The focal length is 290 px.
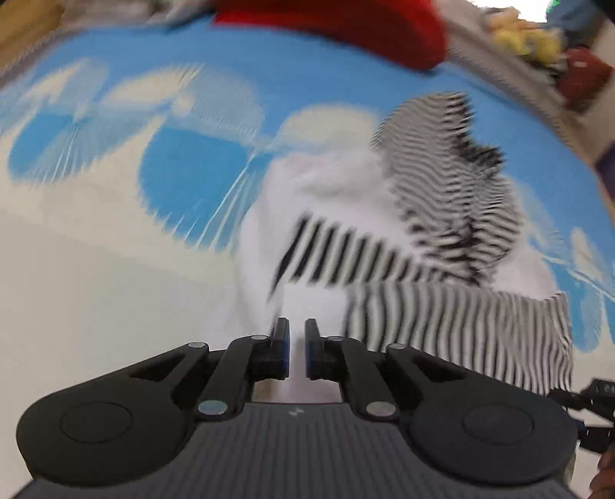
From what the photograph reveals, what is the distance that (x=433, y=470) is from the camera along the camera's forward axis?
0.039 metres

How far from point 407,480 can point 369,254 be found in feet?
0.834

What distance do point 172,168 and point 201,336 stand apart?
0.197m

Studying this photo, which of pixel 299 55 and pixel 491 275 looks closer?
pixel 491 275

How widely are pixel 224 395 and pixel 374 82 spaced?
59.9 centimetres

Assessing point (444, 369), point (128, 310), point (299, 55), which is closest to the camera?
point (444, 369)

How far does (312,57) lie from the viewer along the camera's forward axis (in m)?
0.499

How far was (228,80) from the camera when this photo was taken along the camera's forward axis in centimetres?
40.5

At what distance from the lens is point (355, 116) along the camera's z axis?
1.356 feet

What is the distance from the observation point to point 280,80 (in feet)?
1.403

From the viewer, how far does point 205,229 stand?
0.894ft

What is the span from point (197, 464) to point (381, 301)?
226 mm

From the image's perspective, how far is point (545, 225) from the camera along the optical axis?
0.404 m

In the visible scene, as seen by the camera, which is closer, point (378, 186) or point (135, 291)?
point (135, 291)

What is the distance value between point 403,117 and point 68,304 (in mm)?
507

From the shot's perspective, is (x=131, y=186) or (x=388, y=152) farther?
(x=388, y=152)

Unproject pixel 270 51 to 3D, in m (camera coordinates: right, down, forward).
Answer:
(-0.069, -0.425, 0.483)

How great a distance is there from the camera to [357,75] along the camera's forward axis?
49.0 cm

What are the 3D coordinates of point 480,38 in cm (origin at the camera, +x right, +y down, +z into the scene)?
(72.0, -88.1, 73.9)

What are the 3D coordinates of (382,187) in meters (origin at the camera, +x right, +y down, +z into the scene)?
(0.090, -0.079, 0.315)

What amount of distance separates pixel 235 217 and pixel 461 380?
0.846ft

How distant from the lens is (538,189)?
0.459 metres

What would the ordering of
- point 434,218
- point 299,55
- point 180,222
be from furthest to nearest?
point 299,55
point 434,218
point 180,222
